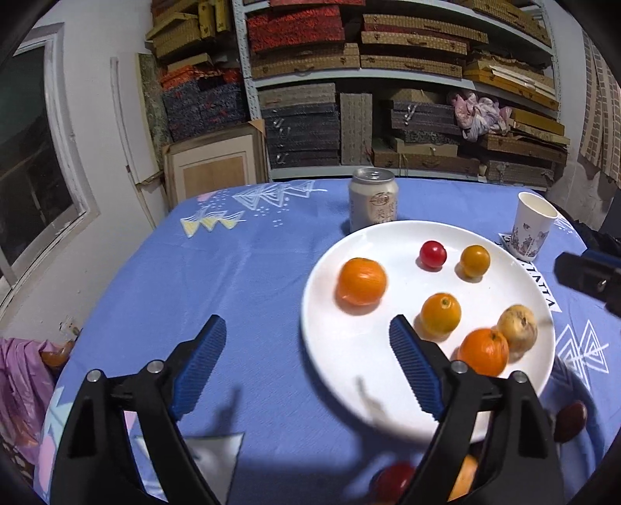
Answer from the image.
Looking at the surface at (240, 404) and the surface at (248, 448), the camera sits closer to the surface at (248, 448).
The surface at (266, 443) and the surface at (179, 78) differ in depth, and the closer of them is the surface at (266, 443).
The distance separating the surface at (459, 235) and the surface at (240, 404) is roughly 12.0 in.
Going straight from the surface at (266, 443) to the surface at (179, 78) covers 65.6 in.
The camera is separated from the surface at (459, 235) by 10.2 in.
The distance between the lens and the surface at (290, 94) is 39.7 in.
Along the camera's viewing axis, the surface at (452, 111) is 35.2 in out.
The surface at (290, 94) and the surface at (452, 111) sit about 33.4 in from each other.
